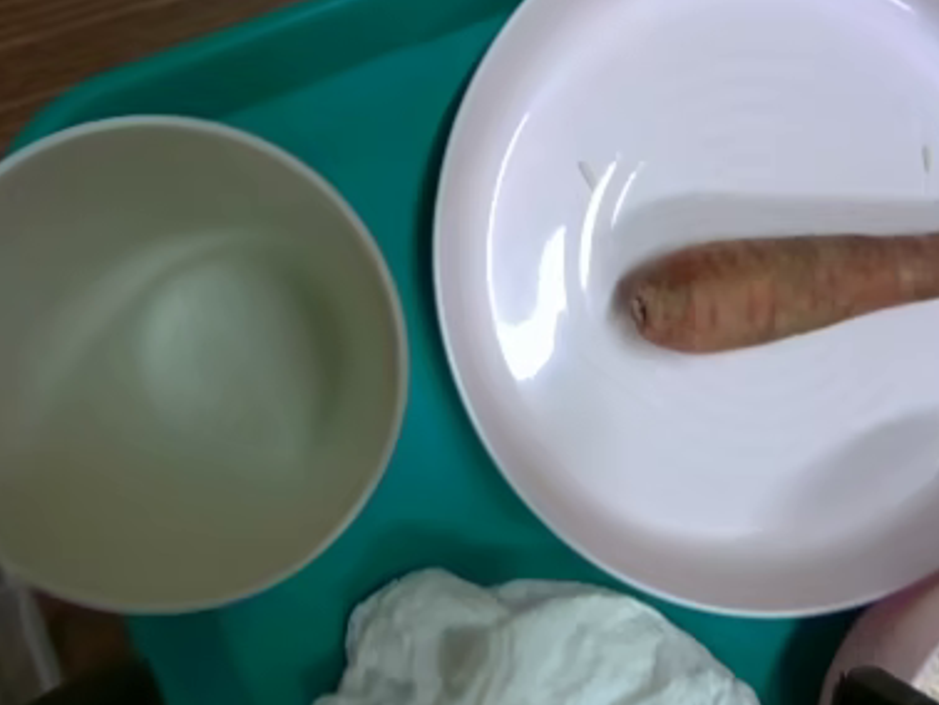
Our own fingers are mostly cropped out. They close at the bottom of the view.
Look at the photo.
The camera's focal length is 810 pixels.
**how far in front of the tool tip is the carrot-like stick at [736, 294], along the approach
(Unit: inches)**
4.6 inches from the fingertips.

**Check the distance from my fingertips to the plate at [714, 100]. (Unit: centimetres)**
My estimate: 17.9 centimetres.

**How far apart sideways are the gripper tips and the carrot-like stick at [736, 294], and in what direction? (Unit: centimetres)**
Estimate: 5.7 centimetres to the right.

